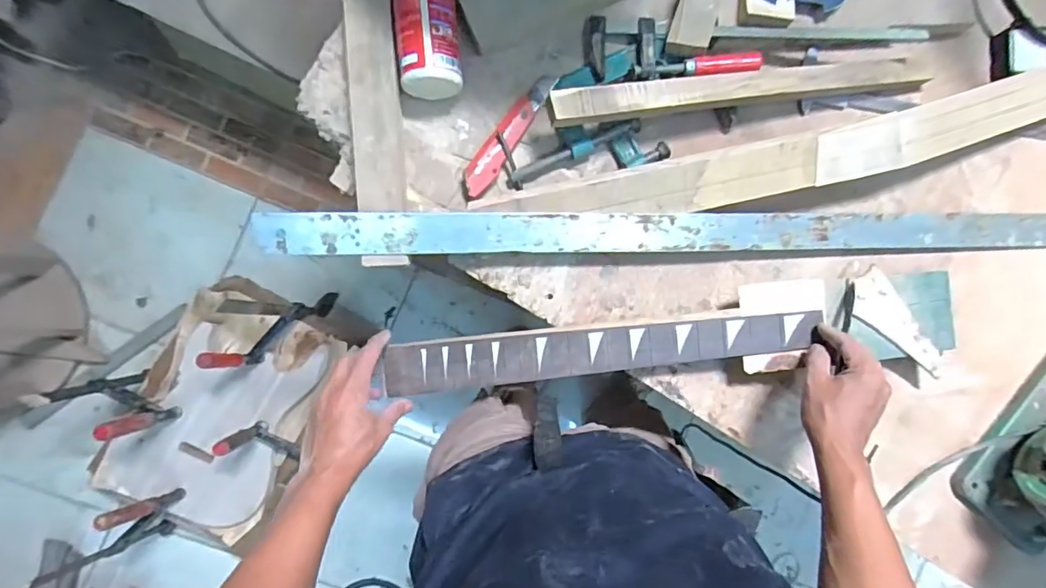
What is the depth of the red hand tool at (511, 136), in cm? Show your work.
Edges: (555, 76), (465, 201)
Real size across the view ≈ 18.1 cm
Size in pixels = √((555 − 465)² + (201 − 76)²) = 154 px
Focal length ≈ 530 px
Distance = focal length × real size / size in pixels = 530 × 18.1 / 154 = 62.3 cm
